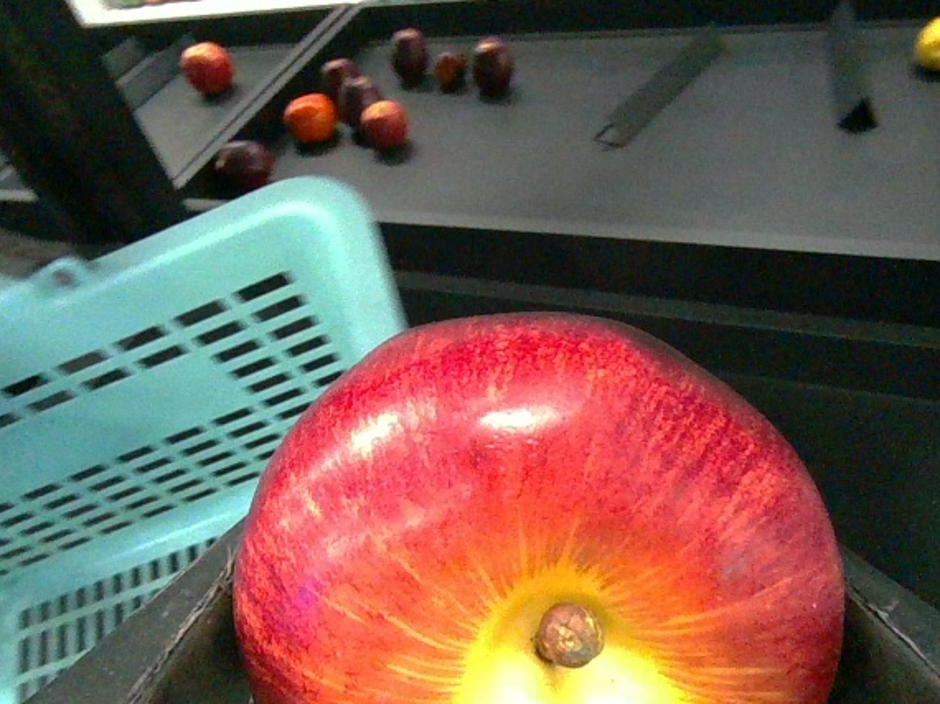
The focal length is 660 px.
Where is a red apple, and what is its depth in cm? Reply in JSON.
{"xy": [536, 551], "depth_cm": 6.5}
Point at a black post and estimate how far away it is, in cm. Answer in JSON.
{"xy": [50, 112], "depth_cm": 75.6}
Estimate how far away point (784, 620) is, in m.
0.067
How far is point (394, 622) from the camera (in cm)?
6.4
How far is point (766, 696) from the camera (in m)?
0.068
